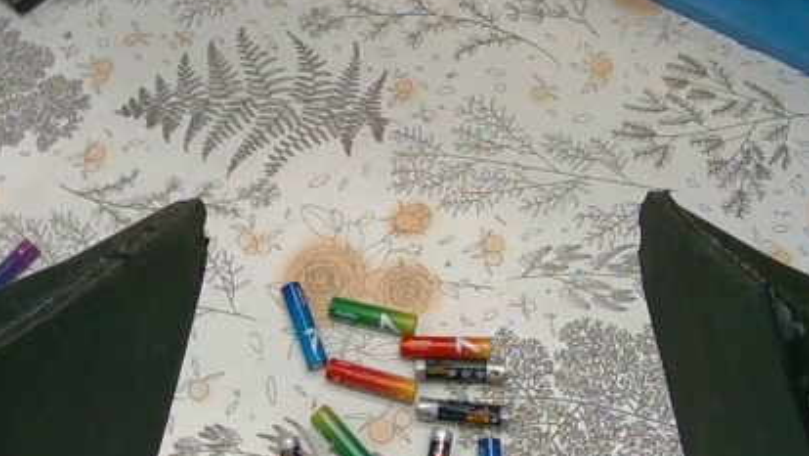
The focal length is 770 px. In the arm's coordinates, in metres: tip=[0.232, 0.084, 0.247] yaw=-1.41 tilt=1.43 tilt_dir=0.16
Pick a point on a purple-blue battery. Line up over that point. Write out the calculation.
Purple-blue battery: pixel (296, 296)
Spot straight below the gripper: (439, 431)
Gap right in the picture ≈ -0.070 m
Gap up in the picture ≈ 0.062 m
Picture right, in the arm's axes = (cos(yaw), sin(yaw)) = (cos(-1.41), sin(-1.41)) = (0.160, -0.987)
Picture up, in the arm's axes = (-sin(yaw), cos(yaw)) = (0.987, 0.160)
Move = gap right × picture right + gap up × picture up = -0.070 × (0.160, -0.987) + 0.062 × (0.987, 0.160) = (0.050, 0.079) m
Goal = tip + move = (0.232, 0.084) + (0.050, 0.079) = (0.282, 0.163) m
Length of the move = √(0.050² + 0.079²) = 0.093 m
Lined up before moving (within 0.02 m)? 0.093 ≥ 0.02, so no
